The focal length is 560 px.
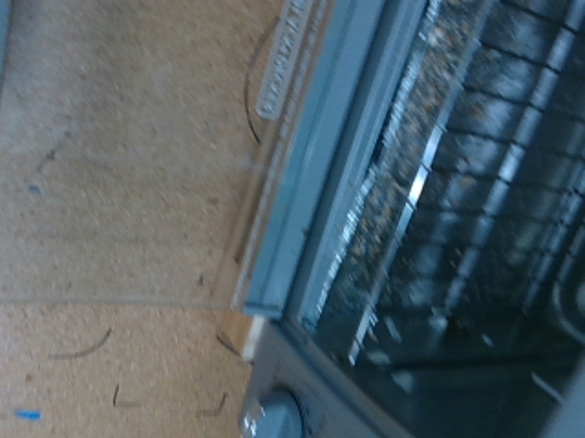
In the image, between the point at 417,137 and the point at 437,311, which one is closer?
the point at 417,137

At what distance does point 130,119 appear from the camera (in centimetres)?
31.0

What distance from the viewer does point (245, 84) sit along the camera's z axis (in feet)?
1.086

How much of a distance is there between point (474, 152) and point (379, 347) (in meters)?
0.130

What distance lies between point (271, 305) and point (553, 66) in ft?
0.716

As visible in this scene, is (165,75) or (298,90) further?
(165,75)

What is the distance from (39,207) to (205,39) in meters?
0.130

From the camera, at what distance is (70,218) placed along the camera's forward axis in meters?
0.319

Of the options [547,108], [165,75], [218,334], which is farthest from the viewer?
[218,334]

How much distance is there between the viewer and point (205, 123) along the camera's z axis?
0.330 metres

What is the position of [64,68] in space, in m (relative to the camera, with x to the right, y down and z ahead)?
(-0.119, -0.075, 0.285)

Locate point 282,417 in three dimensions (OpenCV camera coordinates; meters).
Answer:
(-0.010, 0.103, 0.289)

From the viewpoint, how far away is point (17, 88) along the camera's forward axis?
28.0cm

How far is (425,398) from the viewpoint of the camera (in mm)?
271

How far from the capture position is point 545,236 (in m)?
0.401

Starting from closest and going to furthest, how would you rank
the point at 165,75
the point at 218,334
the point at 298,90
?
the point at 298,90, the point at 165,75, the point at 218,334

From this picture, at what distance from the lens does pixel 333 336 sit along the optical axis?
0.987 ft

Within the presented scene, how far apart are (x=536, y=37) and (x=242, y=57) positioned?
6.61 inches

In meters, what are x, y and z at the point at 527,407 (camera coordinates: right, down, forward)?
(0.115, 0.098, 0.288)

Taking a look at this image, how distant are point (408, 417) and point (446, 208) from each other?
13.8 cm

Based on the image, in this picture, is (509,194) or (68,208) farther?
(509,194)

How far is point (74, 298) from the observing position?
1.121 feet

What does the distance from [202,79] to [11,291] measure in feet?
0.535
